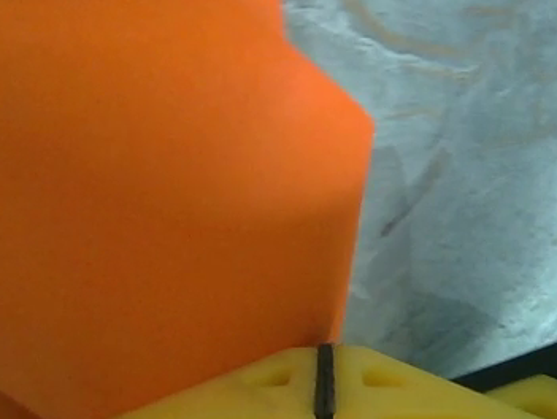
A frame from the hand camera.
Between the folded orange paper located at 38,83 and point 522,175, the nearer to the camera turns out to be the folded orange paper located at 38,83.
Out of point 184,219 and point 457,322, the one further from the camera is point 457,322.
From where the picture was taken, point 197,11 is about 7 cm away.
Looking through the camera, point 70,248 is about 6 cm away.
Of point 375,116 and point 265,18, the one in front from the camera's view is point 265,18.
